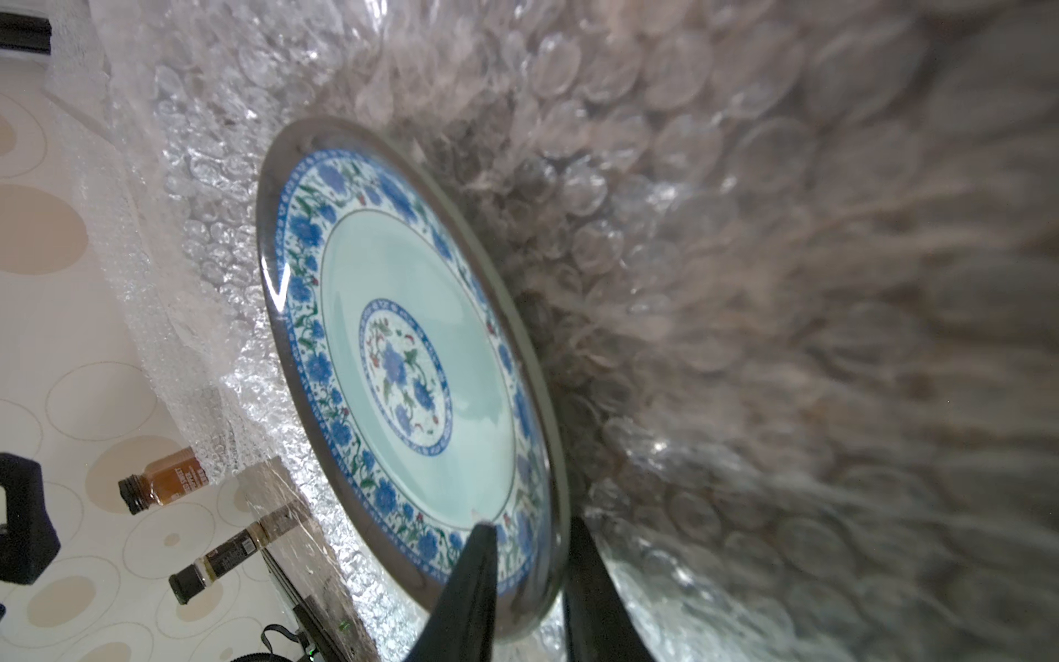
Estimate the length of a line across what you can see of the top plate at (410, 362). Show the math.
Actual size ≈ 13.4 cm
Opposite edges: (306, 120), (520, 631)
Apparent size = sqrt((520 - 306)^2 + (631 - 120)^2) = 554 px
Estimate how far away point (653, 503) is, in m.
0.080
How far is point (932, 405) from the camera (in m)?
0.047
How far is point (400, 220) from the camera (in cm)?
9.8
